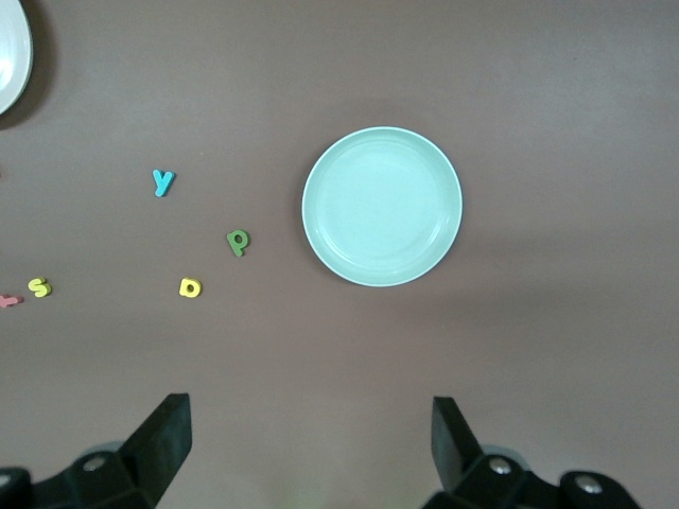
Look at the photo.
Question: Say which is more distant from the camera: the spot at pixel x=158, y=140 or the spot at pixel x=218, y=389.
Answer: the spot at pixel x=218, y=389

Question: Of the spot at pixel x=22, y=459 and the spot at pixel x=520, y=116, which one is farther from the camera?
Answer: the spot at pixel x=22, y=459

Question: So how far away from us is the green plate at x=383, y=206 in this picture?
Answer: about 528 mm

